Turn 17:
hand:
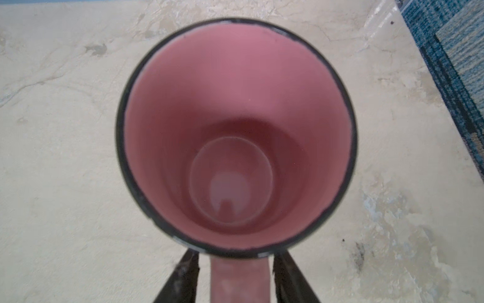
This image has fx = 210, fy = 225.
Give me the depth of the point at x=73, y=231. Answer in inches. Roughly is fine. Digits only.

6

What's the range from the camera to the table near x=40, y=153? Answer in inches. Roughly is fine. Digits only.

7

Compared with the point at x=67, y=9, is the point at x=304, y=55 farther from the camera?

No

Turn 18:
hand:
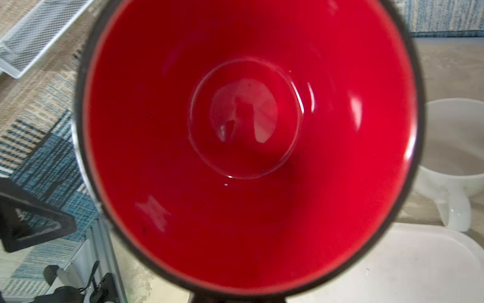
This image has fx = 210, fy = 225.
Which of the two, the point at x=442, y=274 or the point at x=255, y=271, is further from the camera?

point at x=442, y=274

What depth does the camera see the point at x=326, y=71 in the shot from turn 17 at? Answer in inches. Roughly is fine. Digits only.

3

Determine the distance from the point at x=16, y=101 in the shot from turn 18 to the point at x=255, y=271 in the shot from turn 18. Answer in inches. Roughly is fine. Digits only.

27

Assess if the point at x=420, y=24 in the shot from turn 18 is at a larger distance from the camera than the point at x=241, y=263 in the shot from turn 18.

Yes

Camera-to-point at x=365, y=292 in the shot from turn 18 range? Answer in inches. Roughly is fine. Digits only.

10

